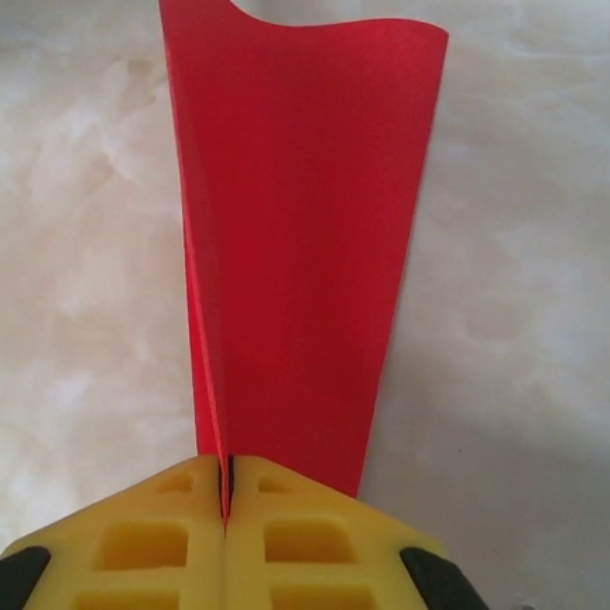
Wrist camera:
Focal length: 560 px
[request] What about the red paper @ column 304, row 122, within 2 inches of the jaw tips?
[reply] no
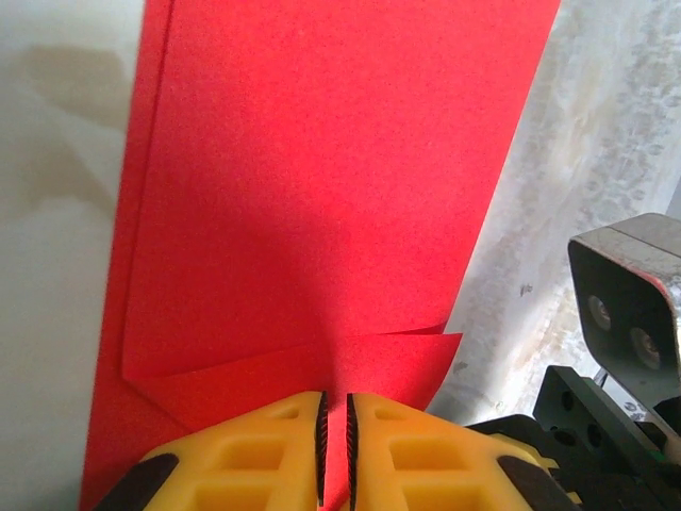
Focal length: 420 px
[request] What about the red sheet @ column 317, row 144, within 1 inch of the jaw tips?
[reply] no
